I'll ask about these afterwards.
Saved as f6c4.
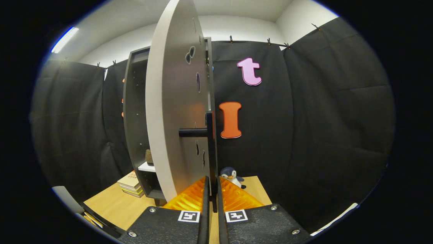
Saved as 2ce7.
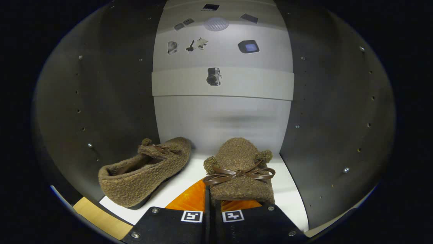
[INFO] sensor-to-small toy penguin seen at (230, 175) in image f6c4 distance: 59.6 cm
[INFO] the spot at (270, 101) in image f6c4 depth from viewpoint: 87.2 cm
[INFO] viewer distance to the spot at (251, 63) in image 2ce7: 23.5 cm
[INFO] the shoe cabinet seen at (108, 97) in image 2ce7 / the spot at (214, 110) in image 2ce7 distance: 21.9 cm
